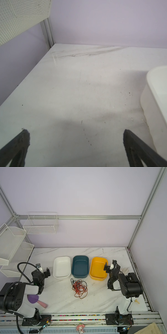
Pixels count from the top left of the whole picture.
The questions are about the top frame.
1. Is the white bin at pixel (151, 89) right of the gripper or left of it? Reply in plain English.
The white bin at pixel (151, 89) is positioned to the gripper's right.
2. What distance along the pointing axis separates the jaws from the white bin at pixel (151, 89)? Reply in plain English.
Counting only the direction the gripper points, the white bin at pixel (151, 89) is ahead of the jaw tips by 5.8 centimeters.
